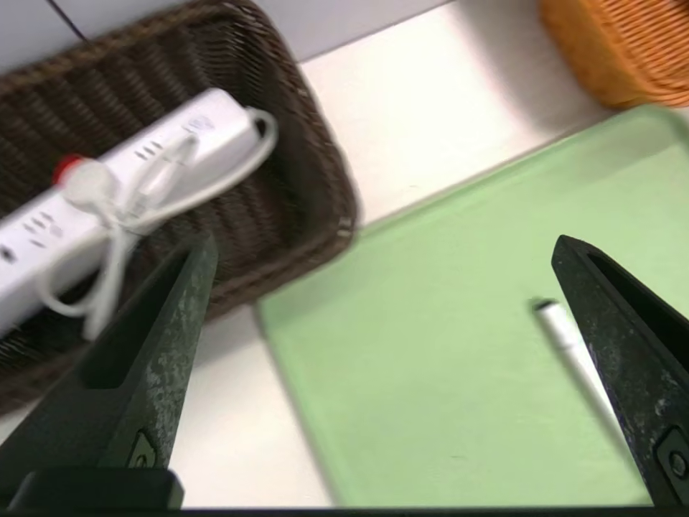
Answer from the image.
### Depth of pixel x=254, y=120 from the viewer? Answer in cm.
Around 33.2 centimetres.

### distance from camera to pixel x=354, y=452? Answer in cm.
About 33.5 centimetres from the camera.

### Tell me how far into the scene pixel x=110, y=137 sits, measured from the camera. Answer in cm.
Close to 35.6 centimetres.

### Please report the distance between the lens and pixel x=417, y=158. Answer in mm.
Its depth is about 393 millimetres.

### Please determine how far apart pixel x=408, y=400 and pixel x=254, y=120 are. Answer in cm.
That's roughly 23.2 centimetres.

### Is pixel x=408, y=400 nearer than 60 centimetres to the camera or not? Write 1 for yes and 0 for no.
1

